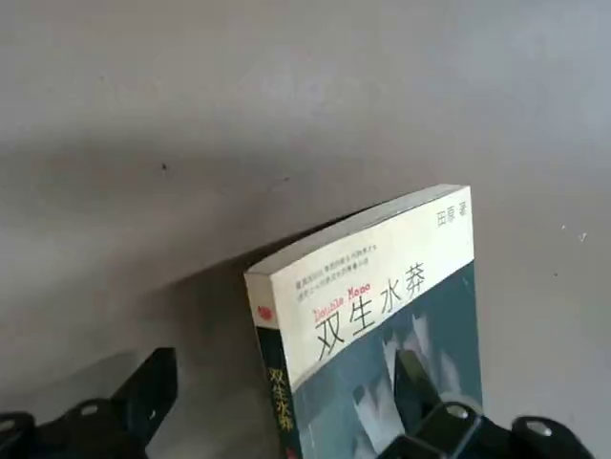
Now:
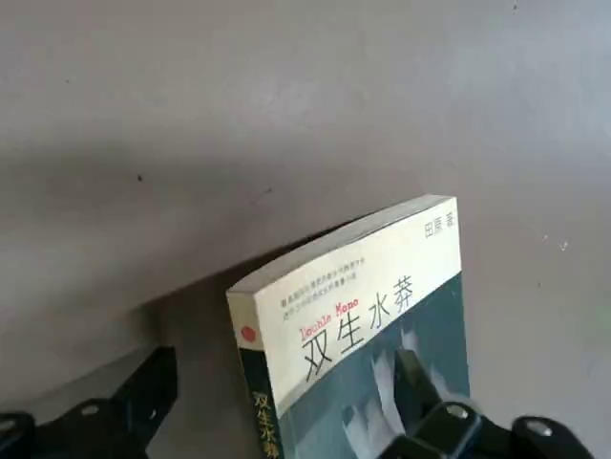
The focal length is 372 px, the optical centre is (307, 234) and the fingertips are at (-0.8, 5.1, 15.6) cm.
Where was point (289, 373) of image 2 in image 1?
[303, 352]
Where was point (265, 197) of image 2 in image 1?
[282, 185]
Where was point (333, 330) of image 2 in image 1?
[346, 313]
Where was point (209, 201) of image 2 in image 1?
[228, 189]
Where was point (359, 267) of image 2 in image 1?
[371, 253]
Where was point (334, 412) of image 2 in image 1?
[346, 391]
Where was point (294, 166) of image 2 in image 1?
[310, 156]
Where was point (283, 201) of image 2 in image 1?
[298, 190]
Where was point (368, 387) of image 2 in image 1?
[379, 368]
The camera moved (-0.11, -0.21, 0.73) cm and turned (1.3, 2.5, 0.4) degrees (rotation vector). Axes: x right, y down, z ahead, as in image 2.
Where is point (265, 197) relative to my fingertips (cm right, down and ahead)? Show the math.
In image 1: (282, 185)
Lens distortion: small
Corrected for the turn = (282, 185) rotated by (-1.3, -2.5, -0.4) degrees = (265, 194)
Disparity in y = 194 − 197 = -3 px, too small to triangulate
Estimated depth ≈ 17.5 cm
Right of the camera = (x − centre x) × depth ÷ focal length = (265 − 307) × 17.5 ÷ 372 = -2.0 cm
Down from the camera = (y − centre y) × depth ÷ focal length = (197 − 234) × 17.5 ÷ 372 = -1.7 cm
Offset = (right, down, depth) − fingertips = (-2.0, -1.7, 17.5) − (-0.8, 5.1, 15.6) = (-1.2, -6.8, 1.9) cm
If I closed now, would that point be between the fingertips? no
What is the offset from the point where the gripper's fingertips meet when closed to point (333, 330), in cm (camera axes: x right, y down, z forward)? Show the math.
In image 1: (346, 313)
Lens distortion: small
Corrected for the turn = (346, 313) rotated by (-1.3, -2.5, -0.4) degrees = (330, 321)
Disparity in y = 321 − 330 = -9 px, too small to triangulate
Estimated depth ≈ 15.9 cm
Right of the camera = (x − centre x) × depth ÷ focal length = (333 − 307) × 15.9 ÷ 372 = 1.1 cm
Down from the camera = (y − centre y) × depth ÷ focal length = (330 − 234) × 15.9 ÷ 372 = 4.1 cm
Offset = (right, down, depth) − fingertips = (1.1, 4.1, 15.9) − (-0.8, 5.1, 15.6) = (1.9, -1.0, 0.3) cm
If I closed now, would that point be between the fingertips? yes
